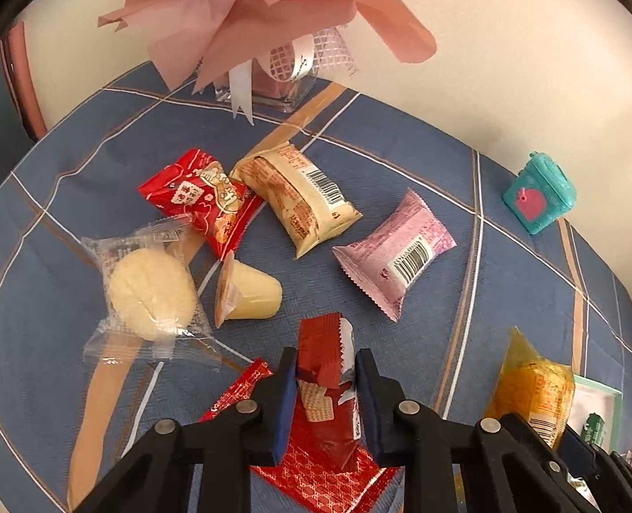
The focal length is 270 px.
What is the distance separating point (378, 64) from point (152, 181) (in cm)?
34.0

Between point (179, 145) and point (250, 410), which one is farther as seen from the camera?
point (179, 145)

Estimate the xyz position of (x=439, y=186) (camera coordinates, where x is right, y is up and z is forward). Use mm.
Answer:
(134, 79, 270)

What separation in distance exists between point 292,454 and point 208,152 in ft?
0.868

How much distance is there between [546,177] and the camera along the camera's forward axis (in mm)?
227

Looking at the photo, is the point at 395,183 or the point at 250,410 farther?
the point at 395,183

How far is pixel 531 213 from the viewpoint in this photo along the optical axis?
0.267 metres

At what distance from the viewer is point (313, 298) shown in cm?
18.8

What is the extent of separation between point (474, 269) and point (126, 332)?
27.4 cm

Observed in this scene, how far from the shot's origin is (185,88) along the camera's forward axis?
1.016 ft

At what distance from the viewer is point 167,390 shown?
0.139 metres

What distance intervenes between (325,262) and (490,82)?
0.347 meters

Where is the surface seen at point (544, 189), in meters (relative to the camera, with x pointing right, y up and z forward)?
(0.274, 0.091, 0.235)

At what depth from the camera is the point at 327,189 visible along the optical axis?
195mm

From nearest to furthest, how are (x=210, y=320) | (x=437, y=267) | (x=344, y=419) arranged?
(x=344, y=419) → (x=210, y=320) → (x=437, y=267)

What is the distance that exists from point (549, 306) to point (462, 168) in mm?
205

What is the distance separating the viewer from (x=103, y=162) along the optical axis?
0.724 feet

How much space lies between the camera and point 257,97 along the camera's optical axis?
294 millimetres

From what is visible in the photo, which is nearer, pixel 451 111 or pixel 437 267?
pixel 437 267

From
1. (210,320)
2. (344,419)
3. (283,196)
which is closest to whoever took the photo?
(344,419)

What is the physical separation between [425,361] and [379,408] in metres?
0.123

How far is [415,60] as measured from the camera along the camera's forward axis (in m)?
0.185

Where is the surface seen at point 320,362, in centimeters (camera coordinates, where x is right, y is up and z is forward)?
(0.2, -4.4, 10.7)
